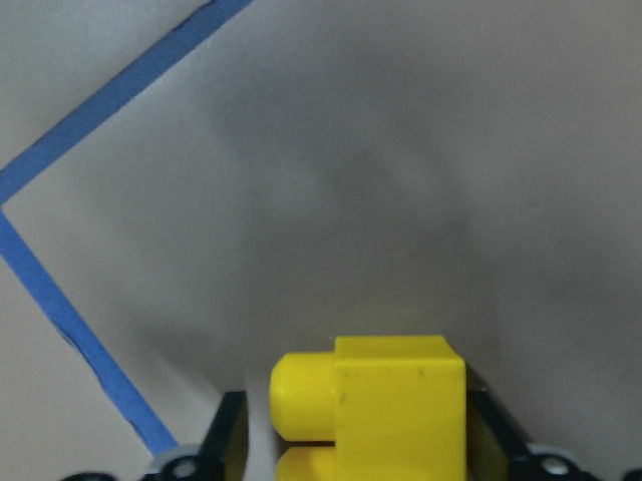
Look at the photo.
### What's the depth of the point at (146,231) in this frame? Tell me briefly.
It's roughly 15.3 cm from the lens.

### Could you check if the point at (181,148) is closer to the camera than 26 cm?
yes

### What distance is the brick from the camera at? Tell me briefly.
Around 12.9 cm.

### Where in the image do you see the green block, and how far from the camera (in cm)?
There isn't a green block in this view.

